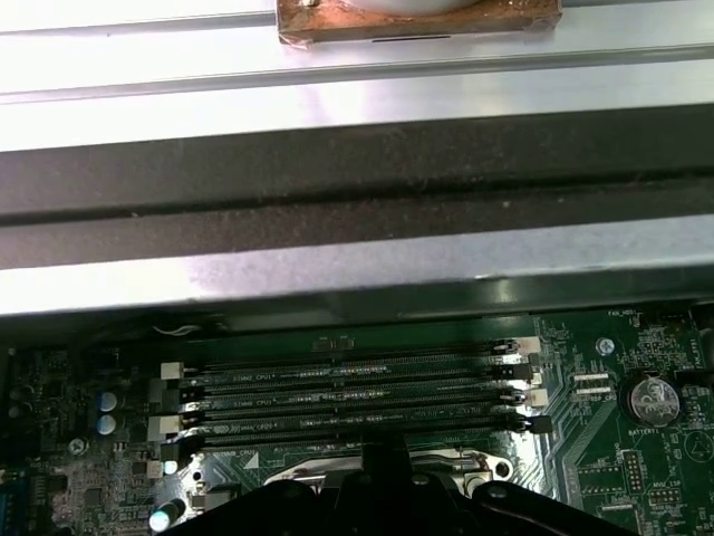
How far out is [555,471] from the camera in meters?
0.18

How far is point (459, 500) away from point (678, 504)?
141 millimetres

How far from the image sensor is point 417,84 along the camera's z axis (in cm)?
24.5

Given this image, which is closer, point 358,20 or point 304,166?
point 304,166

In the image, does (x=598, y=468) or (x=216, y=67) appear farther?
(x=216, y=67)

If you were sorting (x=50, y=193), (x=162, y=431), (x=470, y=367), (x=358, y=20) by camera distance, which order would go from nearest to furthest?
(x=50, y=193), (x=162, y=431), (x=470, y=367), (x=358, y=20)

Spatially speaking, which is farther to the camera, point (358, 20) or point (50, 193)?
point (358, 20)

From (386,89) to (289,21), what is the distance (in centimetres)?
6.5

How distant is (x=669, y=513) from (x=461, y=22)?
0.26 meters

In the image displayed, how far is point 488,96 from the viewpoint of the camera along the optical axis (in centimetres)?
24.3

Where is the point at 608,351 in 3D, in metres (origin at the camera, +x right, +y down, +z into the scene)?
(0.110, 0.034, 0.191)

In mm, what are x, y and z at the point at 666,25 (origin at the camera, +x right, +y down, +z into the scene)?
(177, -142, 251)

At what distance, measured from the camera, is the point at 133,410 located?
187mm

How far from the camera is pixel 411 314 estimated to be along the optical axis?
0.622 ft

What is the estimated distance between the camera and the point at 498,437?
7.27 inches

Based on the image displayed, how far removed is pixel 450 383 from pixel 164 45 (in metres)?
0.24

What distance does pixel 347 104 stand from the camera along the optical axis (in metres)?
0.24

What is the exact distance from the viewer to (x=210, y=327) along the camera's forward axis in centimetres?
18.6

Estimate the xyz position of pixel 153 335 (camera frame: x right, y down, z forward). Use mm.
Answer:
(-87, 27, 187)

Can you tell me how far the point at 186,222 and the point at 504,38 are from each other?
25.9 cm

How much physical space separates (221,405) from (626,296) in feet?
0.57

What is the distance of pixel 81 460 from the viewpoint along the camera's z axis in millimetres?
183

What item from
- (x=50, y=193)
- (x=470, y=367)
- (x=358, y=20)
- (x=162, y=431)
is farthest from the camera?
(x=358, y=20)
